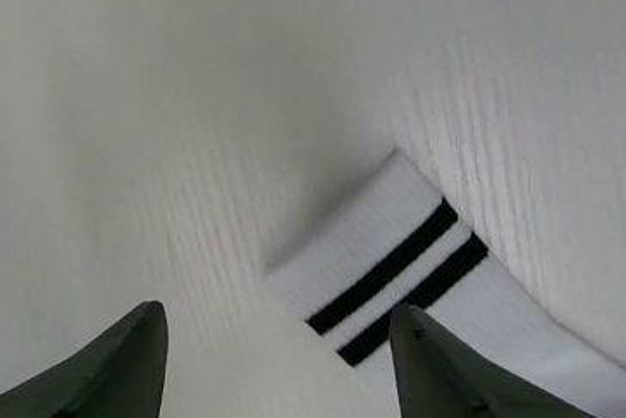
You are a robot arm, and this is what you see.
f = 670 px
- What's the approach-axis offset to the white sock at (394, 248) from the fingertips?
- 0.087 metres.
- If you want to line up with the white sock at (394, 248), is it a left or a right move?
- Right.
